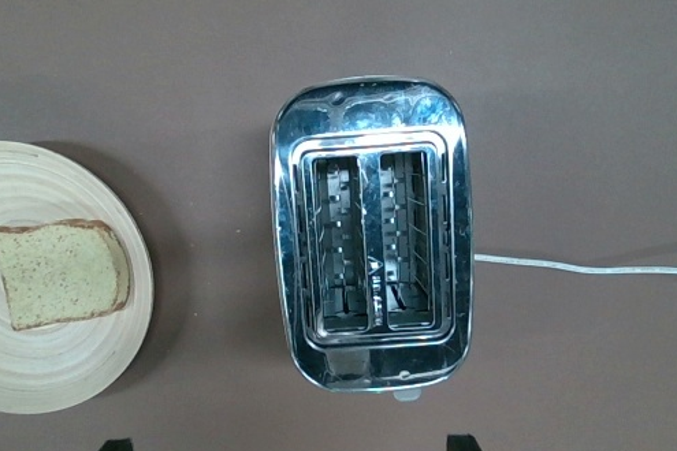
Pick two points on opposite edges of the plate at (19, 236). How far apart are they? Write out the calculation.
Physical span: about 30.4 cm
Opposite edges: (19, 142), (19, 412)
Span in the image = 412 - 142 = 270 px
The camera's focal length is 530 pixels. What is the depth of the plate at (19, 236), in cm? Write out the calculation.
Distance = focal length * physical span / span in the image = 530 * 30.4 / 270 = 59.7 cm
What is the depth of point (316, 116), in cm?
39.7
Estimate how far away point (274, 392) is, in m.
0.624
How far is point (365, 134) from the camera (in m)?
0.399
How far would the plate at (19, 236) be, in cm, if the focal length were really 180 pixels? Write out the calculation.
Distance = focal length * physical span / span in the image = 180 * 30.4 / 270 = 20.3 cm
